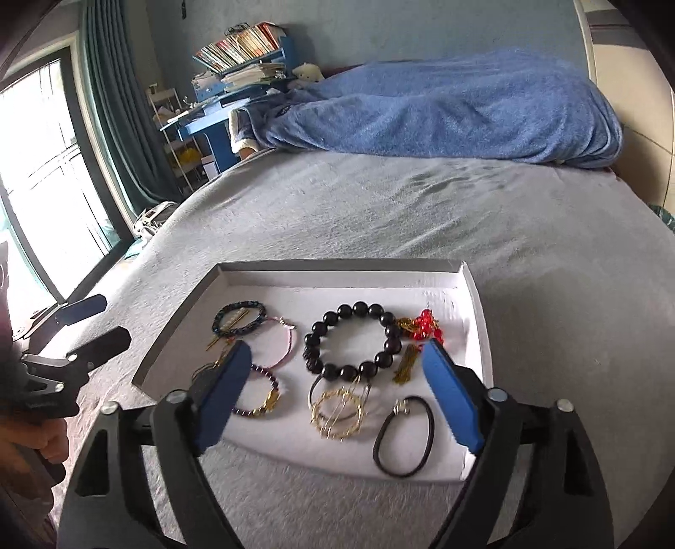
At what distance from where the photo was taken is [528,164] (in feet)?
1.674

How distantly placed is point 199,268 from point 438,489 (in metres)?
0.421

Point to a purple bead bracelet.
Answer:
(262, 390)

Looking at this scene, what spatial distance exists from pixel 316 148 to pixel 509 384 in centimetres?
85.7

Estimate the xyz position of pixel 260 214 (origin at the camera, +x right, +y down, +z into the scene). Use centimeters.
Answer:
(-14.7, -12.3, 49.0)

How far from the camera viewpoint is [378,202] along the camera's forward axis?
42.2 cm

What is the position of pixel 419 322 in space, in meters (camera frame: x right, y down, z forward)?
(0.071, 0.038, 0.208)

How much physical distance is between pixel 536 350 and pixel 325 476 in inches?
7.88

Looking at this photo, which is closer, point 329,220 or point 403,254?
point 403,254

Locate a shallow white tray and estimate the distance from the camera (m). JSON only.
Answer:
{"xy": [262, 278], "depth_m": 0.303}

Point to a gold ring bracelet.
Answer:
[337,413]

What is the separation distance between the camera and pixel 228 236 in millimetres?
450

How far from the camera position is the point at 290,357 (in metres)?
0.224

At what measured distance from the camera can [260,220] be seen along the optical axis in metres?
0.468

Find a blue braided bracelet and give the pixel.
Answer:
[239,317]

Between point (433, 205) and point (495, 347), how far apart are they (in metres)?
0.264

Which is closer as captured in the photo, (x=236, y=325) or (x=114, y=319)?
(x=236, y=325)

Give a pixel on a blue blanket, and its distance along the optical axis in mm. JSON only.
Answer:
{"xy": [443, 105], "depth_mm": 592}

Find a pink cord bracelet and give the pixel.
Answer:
(283, 342)

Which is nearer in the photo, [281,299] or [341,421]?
[341,421]

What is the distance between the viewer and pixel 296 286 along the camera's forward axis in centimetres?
29.5

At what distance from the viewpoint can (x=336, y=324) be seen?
239 millimetres

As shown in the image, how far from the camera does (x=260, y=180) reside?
671 millimetres
